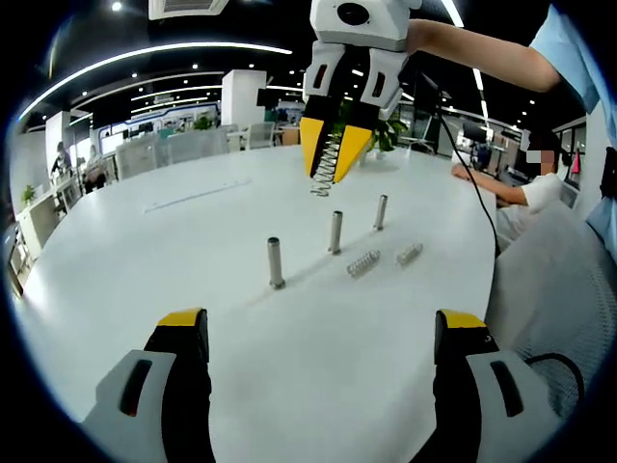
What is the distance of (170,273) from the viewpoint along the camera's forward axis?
0.204 m

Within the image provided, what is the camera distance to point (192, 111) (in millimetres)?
4320

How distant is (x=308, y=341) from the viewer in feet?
0.502

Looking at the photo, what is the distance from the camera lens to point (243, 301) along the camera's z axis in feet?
0.612

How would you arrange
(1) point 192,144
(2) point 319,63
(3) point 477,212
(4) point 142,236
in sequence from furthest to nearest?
(1) point 192,144 → (3) point 477,212 → (4) point 142,236 → (2) point 319,63

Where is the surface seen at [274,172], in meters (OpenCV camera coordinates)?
(-0.137, -0.169, 0.628)

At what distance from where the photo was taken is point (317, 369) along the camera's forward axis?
129 millimetres

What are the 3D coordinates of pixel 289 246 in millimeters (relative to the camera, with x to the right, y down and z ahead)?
(-38, 29, 277)

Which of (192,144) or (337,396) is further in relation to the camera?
(192,144)

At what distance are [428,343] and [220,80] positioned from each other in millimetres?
6346

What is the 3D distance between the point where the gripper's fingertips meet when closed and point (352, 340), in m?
0.063

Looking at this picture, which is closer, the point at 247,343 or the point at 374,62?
the point at 374,62

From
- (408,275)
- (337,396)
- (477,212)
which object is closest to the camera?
(337,396)

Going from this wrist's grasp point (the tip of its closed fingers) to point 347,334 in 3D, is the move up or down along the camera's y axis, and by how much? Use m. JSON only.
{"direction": "down", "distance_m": 0.038}

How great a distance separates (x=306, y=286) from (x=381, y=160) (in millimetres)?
889

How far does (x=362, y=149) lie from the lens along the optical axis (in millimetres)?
139

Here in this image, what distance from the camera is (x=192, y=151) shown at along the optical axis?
90.7 cm

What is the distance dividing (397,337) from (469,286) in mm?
138

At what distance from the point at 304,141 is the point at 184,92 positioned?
257.55 inches

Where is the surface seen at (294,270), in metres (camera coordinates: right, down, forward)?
(-0.026, 0.053, 0.234)

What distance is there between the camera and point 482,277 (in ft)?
0.717

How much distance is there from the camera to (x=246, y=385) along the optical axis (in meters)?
0.111

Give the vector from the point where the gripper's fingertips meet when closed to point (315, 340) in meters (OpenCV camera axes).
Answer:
(-0.005, 0.040, 0.039)

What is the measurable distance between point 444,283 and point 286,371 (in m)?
0.209

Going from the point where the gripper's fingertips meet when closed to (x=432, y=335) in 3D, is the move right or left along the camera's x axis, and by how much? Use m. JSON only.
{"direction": "right", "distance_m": 0.107}

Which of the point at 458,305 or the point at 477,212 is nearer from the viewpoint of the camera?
the point at 458,305

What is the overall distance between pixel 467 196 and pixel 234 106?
485.6 centimetres
